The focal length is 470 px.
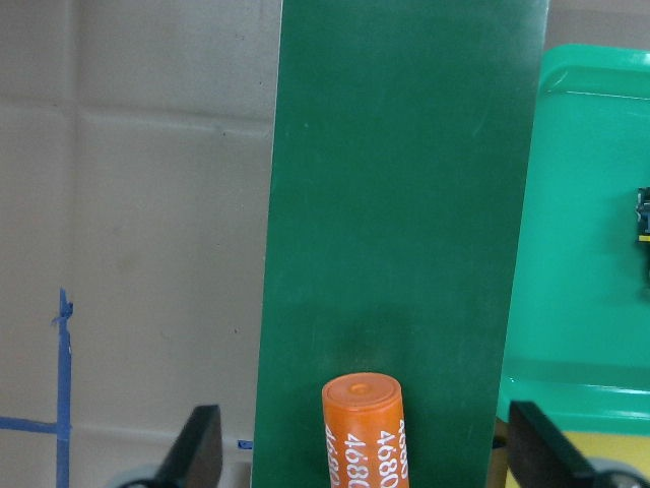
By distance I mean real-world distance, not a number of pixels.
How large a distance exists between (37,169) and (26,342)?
133 mm

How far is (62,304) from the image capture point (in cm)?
35.6

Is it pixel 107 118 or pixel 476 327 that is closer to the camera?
pixel 476 327

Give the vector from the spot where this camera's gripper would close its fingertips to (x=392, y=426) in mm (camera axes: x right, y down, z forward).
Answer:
(21, 38, 87)

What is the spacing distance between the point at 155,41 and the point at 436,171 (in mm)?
220

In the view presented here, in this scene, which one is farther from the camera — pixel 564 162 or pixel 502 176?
pixel 564 162

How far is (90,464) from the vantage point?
0.37 m

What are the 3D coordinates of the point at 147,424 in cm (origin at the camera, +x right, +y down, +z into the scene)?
(-14.3, 14.4, 36.7)

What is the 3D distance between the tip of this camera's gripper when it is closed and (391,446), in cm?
10.2

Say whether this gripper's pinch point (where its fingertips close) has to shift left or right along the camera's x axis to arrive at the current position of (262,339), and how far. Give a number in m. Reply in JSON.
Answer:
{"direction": "left", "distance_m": 0.052}

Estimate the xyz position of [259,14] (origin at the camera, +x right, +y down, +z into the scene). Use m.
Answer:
(-0.050, -0.159, 0.329)

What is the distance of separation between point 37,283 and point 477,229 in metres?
0.32

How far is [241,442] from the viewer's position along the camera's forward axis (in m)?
0.37

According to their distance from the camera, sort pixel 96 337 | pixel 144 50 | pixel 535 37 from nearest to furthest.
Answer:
pixel 535 37
pixel 144 50
pixel 96 337

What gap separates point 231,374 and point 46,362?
0.470 feet

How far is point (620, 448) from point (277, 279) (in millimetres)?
307

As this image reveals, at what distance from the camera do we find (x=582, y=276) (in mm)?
349

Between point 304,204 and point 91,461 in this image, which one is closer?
point 304,204

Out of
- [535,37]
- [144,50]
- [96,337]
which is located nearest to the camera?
[535,37]

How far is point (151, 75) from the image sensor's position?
0.34m

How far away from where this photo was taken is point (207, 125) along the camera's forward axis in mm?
339

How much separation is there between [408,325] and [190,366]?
18.0cm

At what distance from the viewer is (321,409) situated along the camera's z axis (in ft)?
0.94

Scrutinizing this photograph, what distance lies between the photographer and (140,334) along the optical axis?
0.36m

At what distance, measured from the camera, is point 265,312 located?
0.919 ft

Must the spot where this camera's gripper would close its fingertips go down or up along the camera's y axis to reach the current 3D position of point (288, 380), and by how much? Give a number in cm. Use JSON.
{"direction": "down", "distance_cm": 2.5}

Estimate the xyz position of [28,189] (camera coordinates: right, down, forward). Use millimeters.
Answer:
(-223, -38, 345)
